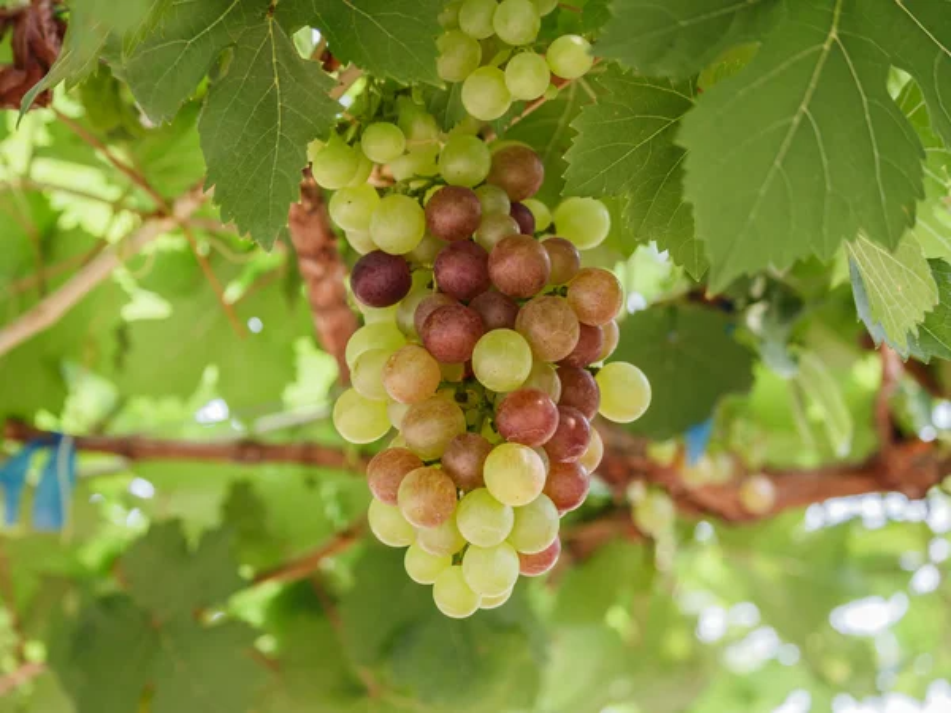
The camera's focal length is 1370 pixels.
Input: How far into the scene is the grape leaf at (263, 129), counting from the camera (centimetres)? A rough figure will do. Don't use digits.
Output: Forty-four centimetres
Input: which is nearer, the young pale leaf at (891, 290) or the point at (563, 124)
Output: The young pale leaf at (891, 290)
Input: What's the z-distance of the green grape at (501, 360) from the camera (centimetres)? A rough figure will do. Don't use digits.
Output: Forty centimetres
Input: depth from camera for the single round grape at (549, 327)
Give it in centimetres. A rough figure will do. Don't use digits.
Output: Forty-one centimetres
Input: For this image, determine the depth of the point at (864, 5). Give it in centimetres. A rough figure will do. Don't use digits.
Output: Thirty-eight centimetres
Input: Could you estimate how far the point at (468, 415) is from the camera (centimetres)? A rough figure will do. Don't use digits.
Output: Forty-three centimetres
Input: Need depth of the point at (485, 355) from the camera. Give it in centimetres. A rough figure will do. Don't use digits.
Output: Forty-one centimetres
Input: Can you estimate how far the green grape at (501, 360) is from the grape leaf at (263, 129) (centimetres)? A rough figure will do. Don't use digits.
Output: Eleven centimetres
